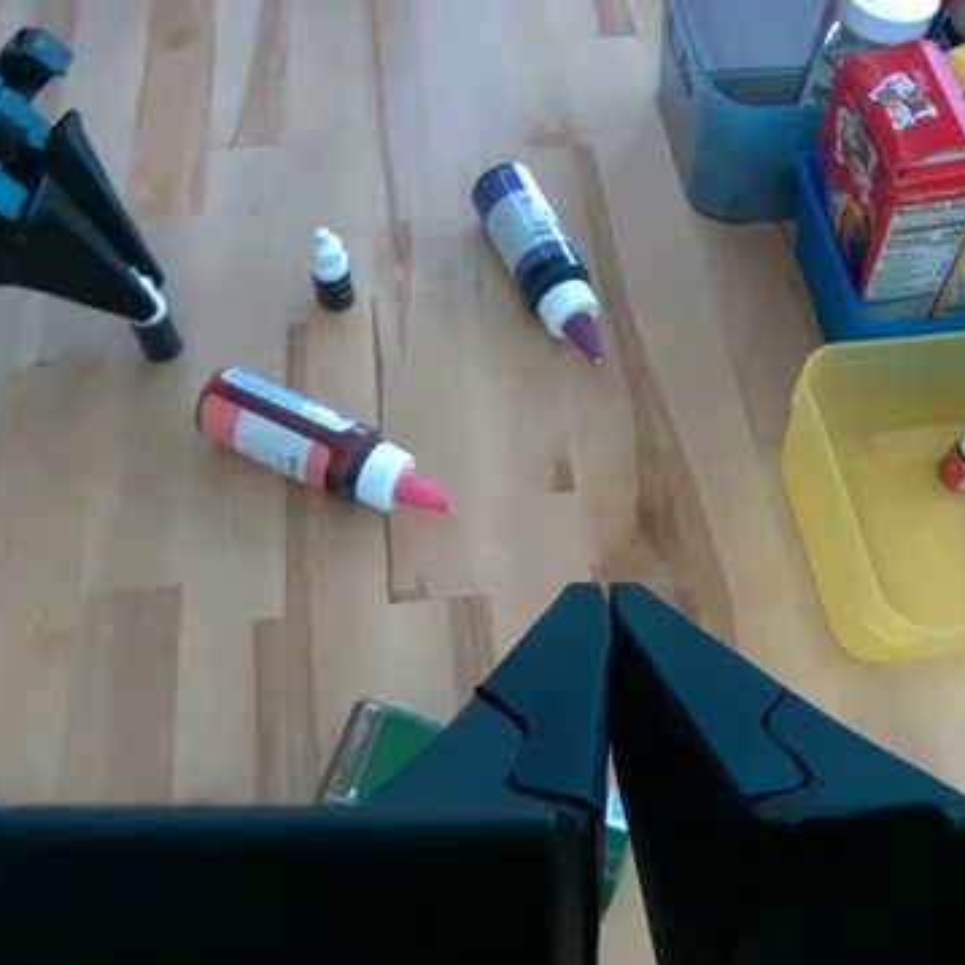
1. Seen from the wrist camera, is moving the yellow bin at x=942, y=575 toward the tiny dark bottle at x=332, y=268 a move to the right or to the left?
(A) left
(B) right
A
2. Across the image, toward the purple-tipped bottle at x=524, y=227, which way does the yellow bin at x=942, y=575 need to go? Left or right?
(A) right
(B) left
B
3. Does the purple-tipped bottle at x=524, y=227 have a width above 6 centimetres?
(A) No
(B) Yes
A
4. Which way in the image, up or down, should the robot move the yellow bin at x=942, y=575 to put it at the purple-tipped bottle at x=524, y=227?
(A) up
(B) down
A
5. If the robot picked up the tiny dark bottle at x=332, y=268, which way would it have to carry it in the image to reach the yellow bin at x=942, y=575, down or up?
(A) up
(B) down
B
